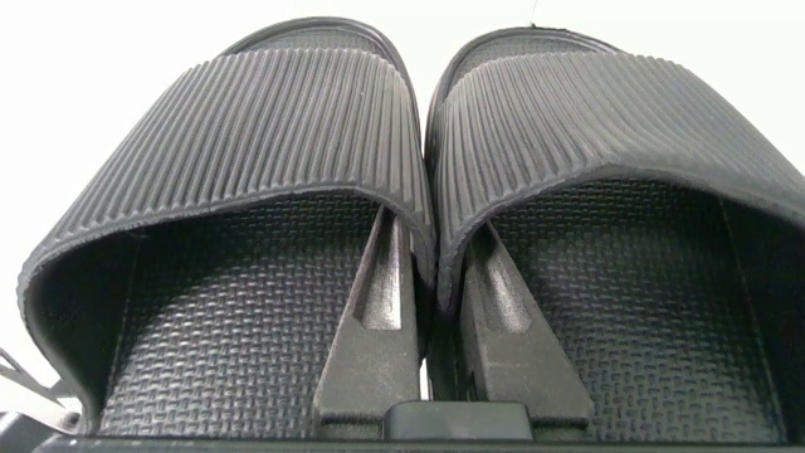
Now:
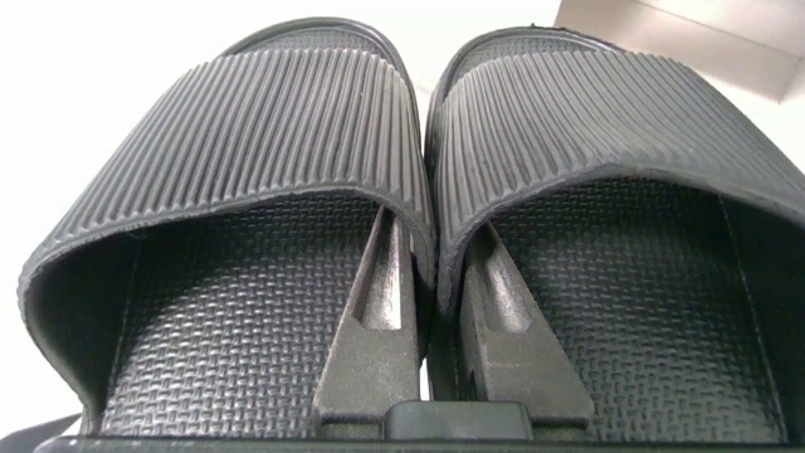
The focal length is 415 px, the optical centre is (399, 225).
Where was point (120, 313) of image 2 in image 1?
on the gripper
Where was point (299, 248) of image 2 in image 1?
moved
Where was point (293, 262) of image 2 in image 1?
moved
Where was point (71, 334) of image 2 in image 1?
on the gripper
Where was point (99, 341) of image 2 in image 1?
on the gripper
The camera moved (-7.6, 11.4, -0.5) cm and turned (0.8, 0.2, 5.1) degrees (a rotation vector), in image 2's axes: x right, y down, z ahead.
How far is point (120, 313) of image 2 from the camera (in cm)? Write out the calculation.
In image 1: it moves with the camera, so can't triangulate
Depth by eye ≈ 10.4 cm
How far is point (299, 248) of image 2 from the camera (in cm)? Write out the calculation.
In image 1: it moved, so can't triangulate
Depth by eye ≈ 11.4 cm
